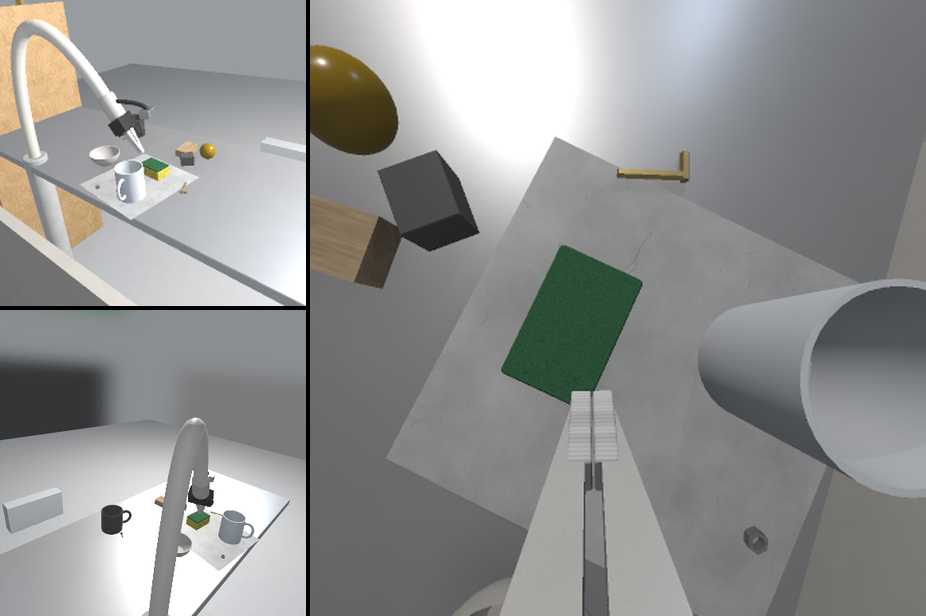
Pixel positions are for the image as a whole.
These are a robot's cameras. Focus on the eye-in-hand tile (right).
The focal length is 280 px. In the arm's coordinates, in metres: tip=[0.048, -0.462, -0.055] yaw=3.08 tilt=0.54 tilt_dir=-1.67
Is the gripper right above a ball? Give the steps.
Ball: pixel (339, 100)
Spot straight below the gripper: (590, 385)
Gap right in the picture ≈ -0.143 m
Gap up in the picture ≈ 0.168 m
Picture right, in the arm's axes = (cos(yaw), sin(yaw)) = (cos(3.08), sin(3.08)) = (-0.998, 0.062)
Picture up, in the arm's axes = (-sin(yaw), cos(yaw)) = (-0.062, -0.998)
Move = gap right × picture right + gap up × picture up = -0.143 × (-0.998, 0.062) + 0.168 × (-0.062, -0.998) = (0.132, -0.177) m
Goal = tip + move = (0.048, -0.462) + (0.132, -0.177) = (0.180, -0.639) m
Length of the move = √(0.132² + (-0.177)²) = 0.221 m
Lined up (within 0.02 m)? 0.221 ≥ 0.02, so no
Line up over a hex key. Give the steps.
Hex key: pixel (659, 174)
Spot straight below the gripper: (590, 385)
Gap right in the picture ≈ 0.055 m
Gap up in the picture ≈ 0.148 m
Picture right, in the arm's axes = (cos(yaw), sin(yaw)) = (cos(3.08), sin(3.08)) = (-0.998, 0.062)
Picture up, in the arm's axes = (-sin(yaw), cos(yaw)) = (-0.062, -0.998)
Move = gap right × picture right + gap up × picture up = 0.055 × (-0.998, 0.062) + 0.148 × (-0.062, -0.998) = (-0.064, -0.144) m
Goal = tip + move = (0.048, -0.462) + (-0.064, -0.144) = (-0.016, -0.606) m
Length of the move = √((-0.064)² + (-0.144)²) = 0.158 m
Lined up to begin with (within 0.02 m)? 0.158 ≥ 0.02, so no
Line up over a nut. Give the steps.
Nut: pixel (757, 544)
Spot straight below the gripper: (590, 385)
Gap right in the picture ≈ 0.115 m
Gap up in the picture ≈ -0.117 m
Picture right, in the arm's axes = (cos(yaw), sin(yaw)) = (cos(3.08), sin(3.08)) = (-0.998, 0.062)
Picture up, in the arm's axes = (-sin(yaw), cos(yaw)) = (-0.062, -0.998)
Move = gap right × picture right + gap up × picture up = 0.115 × (-0.998, 0.062) + (-0.117) × (-0.062, -0.998) = (-0.108, 0.124) m
Goal = tip + move = (0.048, -0.462) + (-0.108, 0.124) = (-0.060, -0.338) m
Length of the move = √((-0.108)² + 0.124²) = 0.164 m
Lined up to begin with (within 0.02 m)? 0.164 ≥ 0.02, so no
